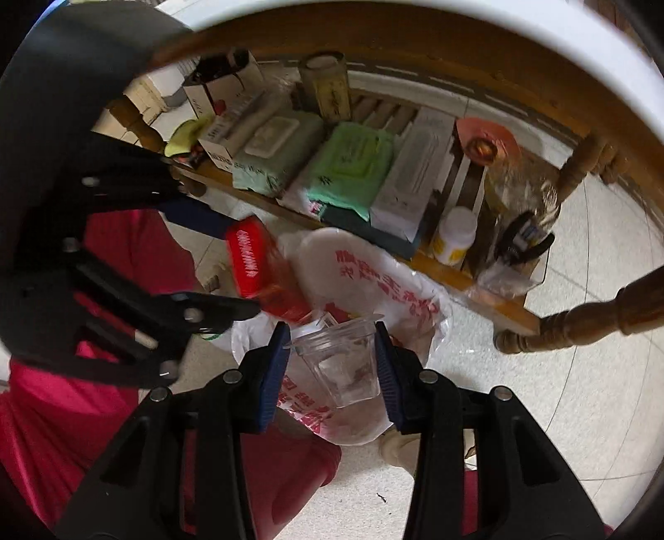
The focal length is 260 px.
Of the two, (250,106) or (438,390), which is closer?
(438,390)

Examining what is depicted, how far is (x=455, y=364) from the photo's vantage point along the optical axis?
44.3 centimetres

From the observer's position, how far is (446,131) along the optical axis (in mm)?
341

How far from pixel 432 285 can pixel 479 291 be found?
0.325 ft

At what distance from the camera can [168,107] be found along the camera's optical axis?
104.5 cm

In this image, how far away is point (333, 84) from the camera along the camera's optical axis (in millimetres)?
341

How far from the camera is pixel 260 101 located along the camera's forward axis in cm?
40.0

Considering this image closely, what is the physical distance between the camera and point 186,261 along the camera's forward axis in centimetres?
33.2

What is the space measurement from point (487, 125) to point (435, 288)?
0.385 meters

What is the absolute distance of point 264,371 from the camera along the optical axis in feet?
0.276

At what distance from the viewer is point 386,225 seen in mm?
334

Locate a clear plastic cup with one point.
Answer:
[340,362]

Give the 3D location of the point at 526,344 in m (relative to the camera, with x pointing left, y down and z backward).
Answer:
(-0.323, 0.130, -0.321)

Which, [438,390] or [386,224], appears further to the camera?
[386,224]

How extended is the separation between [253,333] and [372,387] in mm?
244

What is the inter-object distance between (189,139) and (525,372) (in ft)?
2.904

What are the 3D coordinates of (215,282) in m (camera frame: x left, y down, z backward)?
(0.250, 0.034, -0.508)
